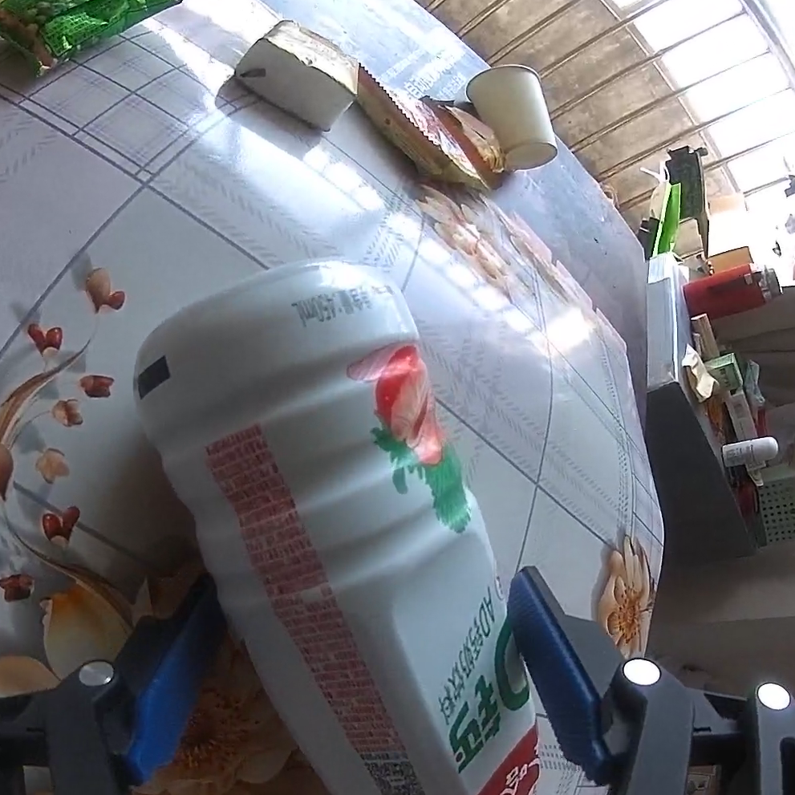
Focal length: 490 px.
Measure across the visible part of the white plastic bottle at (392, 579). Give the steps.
Real size: about 5.6 cm
Endpoints: (242, 644), (488, 538)
Size in pixels = sqrt((488 - 242)^2 + (644 - 538)^2) = 268 px
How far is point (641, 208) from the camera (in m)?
1.556
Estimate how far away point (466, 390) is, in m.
0.209
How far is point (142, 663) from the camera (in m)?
0.079
